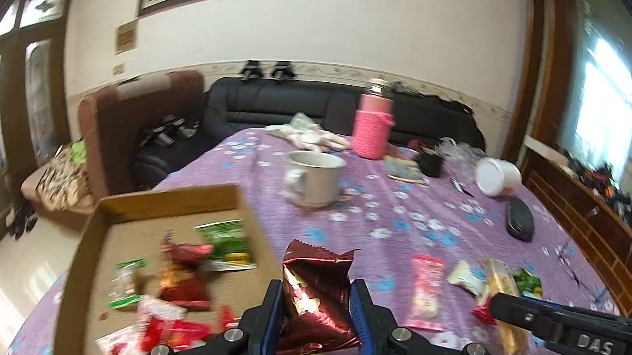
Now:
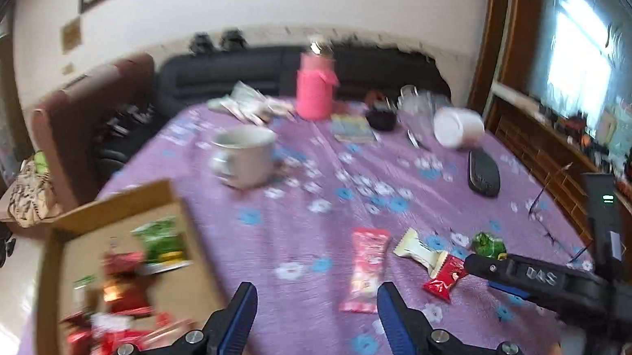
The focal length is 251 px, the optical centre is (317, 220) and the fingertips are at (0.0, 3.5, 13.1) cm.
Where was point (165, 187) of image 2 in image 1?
[232, 191]
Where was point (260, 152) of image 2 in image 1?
[331, 176]
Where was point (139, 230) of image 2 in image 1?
[203, 227]
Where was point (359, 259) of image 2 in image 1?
[420, 281]
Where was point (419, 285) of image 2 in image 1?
[469, 310]
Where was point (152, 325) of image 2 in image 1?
[210, 320]
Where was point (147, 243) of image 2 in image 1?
[214, 239]
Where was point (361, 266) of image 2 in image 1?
[422, 288]
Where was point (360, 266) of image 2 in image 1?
[420, 287]
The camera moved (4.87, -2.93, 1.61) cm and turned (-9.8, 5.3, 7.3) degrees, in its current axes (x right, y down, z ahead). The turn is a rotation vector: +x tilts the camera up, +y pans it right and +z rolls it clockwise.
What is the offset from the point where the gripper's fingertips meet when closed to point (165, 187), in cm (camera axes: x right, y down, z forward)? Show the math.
Same point in image 1: (232, 191)
Lens distortion: too large to triangulate
Depth ≈ 28.2 cm
Right of the camera ≈ -19.9 cm
Down from the camera ≈ -4.4 cm
Offset = (right, down, depth) − fingertips = (-19.9, -4.4, 28.2) − (0.0, 3.5, 13.1) = (-19.9, -7.9, 15.1) cm
Is that point where the fingertips would close? no
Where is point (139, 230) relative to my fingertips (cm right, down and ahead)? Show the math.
Same point in image 1: (203, 227)
Lens distortion: too large to triangulate
Depth ≈ 22.6 cm
Right of the camera ≈ -19.7 cm
Down from the camera ≈ 1.1 cm
Offset = (right, down, depth) − fingertips = (-19.7, 1.1, 22.6) − (0.0, 3.5, 13.1) = (-19.7, -2.4, 9.5) cm
Is that point where the fingertips would close? no
